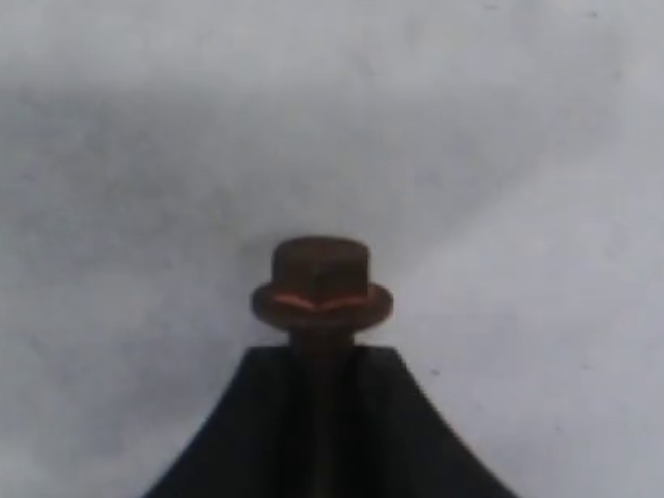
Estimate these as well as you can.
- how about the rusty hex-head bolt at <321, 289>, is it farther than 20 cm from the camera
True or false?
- False
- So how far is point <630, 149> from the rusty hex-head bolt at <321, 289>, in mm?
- Approximately 85 mm.
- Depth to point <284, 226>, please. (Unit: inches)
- Depth: 5.1 in.
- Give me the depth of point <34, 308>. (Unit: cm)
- About 11.5 cm from the camera.
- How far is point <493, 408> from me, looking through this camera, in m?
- The camera is 0.163 m from point <493, 408>.
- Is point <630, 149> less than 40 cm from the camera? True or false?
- True
